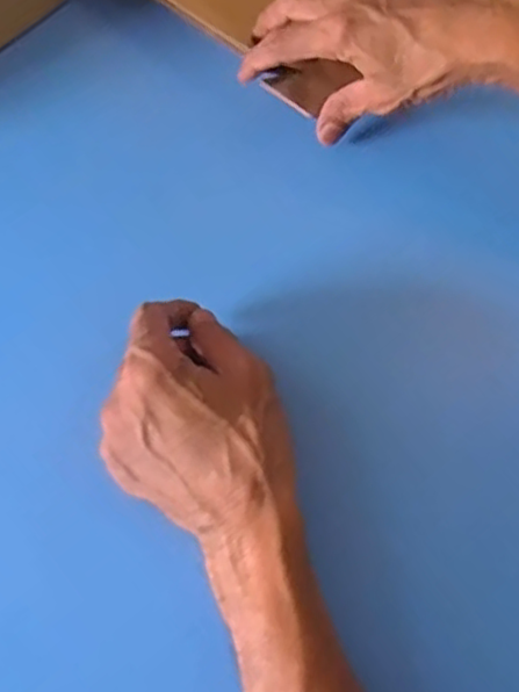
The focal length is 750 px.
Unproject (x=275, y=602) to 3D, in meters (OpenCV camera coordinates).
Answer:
(0.007, 0.105, 0.313)

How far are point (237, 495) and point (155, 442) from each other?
0.149 ft

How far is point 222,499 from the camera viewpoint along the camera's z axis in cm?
33.9

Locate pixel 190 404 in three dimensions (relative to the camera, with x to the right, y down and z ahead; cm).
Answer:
(-3.0, 2.6, 34.2)

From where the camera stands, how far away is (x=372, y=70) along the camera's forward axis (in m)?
0.425

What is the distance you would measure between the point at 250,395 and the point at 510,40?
0.763 feet

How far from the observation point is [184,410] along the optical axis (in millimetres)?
341

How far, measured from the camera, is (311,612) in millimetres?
315

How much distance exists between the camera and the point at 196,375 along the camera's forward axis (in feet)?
1.144

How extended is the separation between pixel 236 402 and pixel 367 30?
0.742 ft

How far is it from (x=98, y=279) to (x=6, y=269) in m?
0.061

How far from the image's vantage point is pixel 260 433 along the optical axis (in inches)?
13.49

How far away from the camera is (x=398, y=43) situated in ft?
1.347

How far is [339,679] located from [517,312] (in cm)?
24.6

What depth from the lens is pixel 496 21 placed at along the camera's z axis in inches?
15.23

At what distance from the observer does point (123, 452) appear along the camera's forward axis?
35.9cm

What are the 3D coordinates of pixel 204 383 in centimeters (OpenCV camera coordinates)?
(-2.4, 1.7, 34.7)
